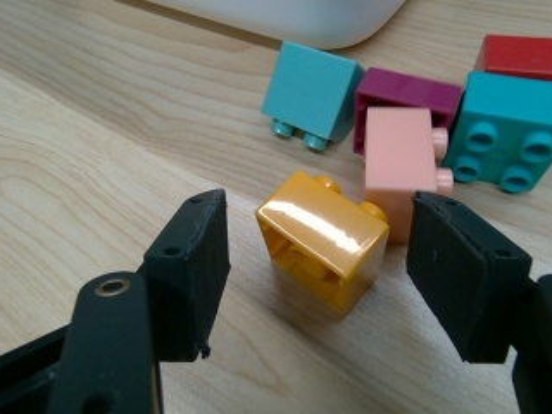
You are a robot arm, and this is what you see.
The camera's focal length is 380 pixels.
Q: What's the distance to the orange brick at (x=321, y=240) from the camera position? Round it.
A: approx. 9 cm
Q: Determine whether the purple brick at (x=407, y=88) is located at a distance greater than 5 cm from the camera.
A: yes
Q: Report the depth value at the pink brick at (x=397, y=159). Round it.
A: approx. 11 cm
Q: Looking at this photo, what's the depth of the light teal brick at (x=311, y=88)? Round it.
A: approx. 14 cm
